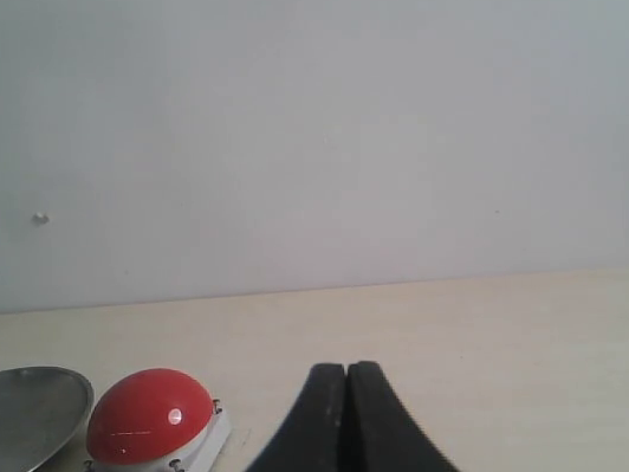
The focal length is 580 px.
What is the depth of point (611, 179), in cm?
63.9
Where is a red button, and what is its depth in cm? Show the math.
Position in the image: (150, 414)
Edges: (86, 434), (227, 437)
Size in the image = √((227 - 86)² + (437 - 434)²) = 141 px
True size ≈ 10.0 cm
Distance = focal length × true size / size in the image = 580 × 10.0 / 141 = 41.1 cm
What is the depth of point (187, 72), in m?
0.63
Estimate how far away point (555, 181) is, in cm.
64.5
